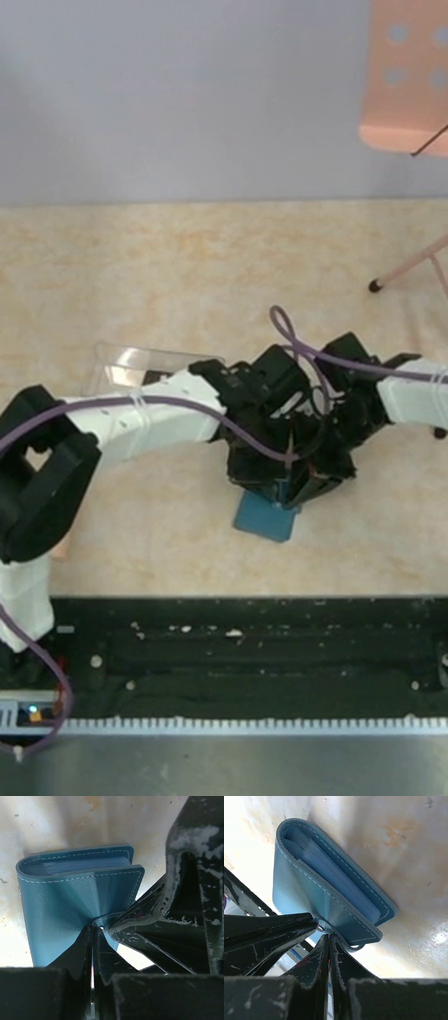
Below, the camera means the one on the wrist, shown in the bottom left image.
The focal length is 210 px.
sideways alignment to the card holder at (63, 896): 1.7 cm to the left
